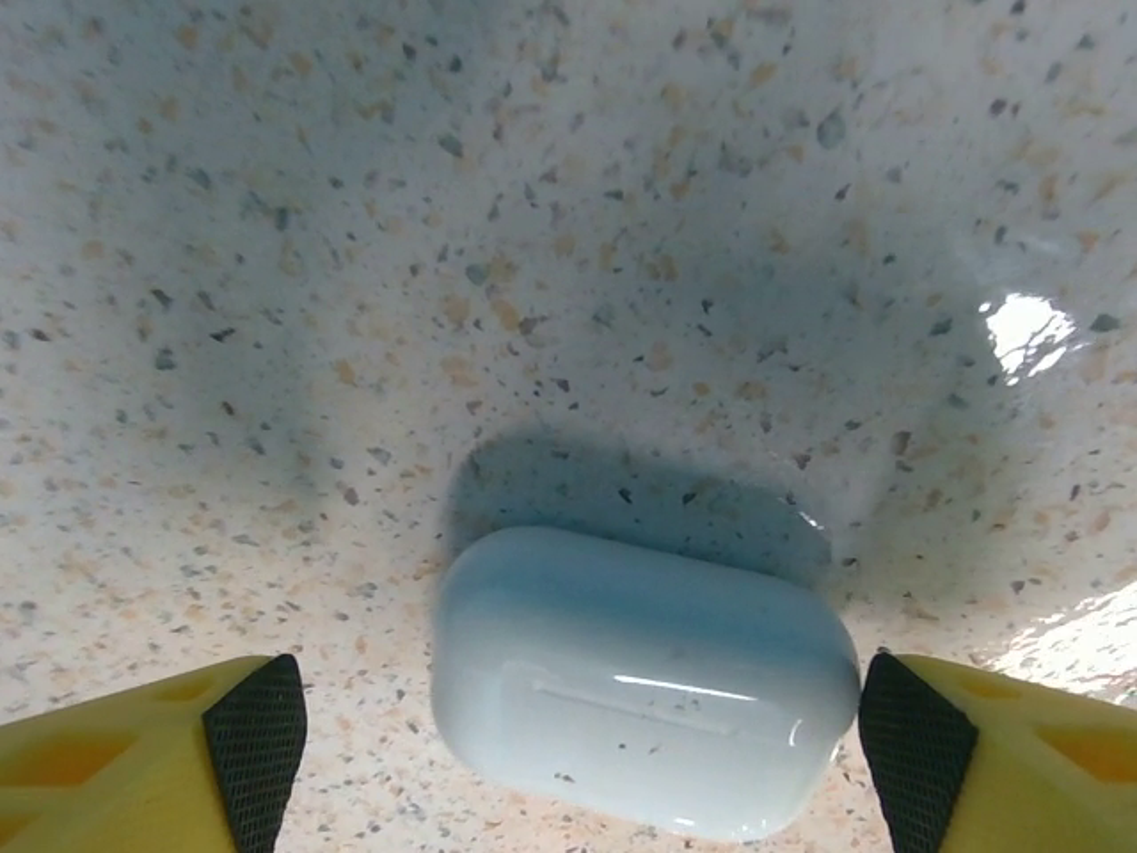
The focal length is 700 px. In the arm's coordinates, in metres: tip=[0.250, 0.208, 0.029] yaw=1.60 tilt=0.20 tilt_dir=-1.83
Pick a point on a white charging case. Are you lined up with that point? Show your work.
White charging case: at (668, 692)
Spot straight below the gripper: (581, 692)
Offset right in the image ~ 0.011 m
Offset up in the image ~ 0.003 m
Image right, in the arm's axes = (cos(yaw), sin(yaw)) = (cos(1.60), sin(1.60)) = (-0.029, 1.000)
Image up, in the arm's axes = (-sin(yaw), cos(yaw)) = (-1.000, -0.029)
Move = offset right * image right + offset up * image up = 0.011 * (-0.029, 1.000) + 0.003 * (-1.000, -0.029) = (-0.003, 0.011) m
New position = tip + move = (0.250, 0.208) + (-0.003, 0.011) = (0.247, 0.219) m
Distance to move = sqrt((-0.003)**2 + 0.011**2) = 0.011 m
Lined up (within 0.02 m)? 0.011 < 0.02, so yes
